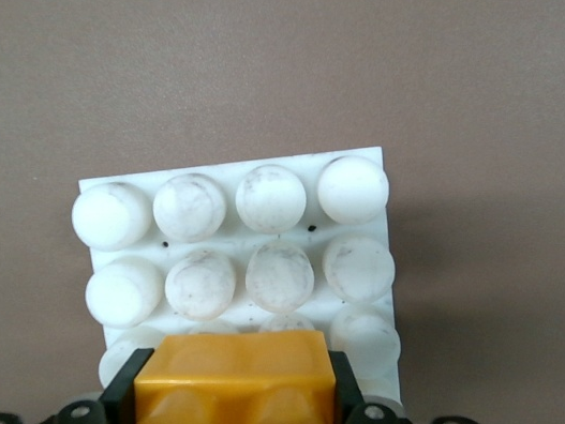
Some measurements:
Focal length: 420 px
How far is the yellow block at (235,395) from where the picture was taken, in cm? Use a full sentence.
The distance between the lens and the yellow block at (235,395) is 12.0 cm.
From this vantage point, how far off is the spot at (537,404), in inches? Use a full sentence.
Measured from the camera, the spot at (537,404) is 7.6 in away.
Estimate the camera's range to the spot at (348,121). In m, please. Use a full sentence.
The estimated depth of the spot at (348,121) from the camera is 0.174 m.
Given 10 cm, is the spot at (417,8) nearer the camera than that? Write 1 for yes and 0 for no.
0
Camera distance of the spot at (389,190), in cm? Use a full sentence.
Seen from the camera, the spot at (389,190) lies at a depth of 17.8 cm.
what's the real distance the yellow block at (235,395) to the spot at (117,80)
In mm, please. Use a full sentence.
The real-world distance between the yellow block at (235,395) and the spot at (117,80) is approximately 130 mm.
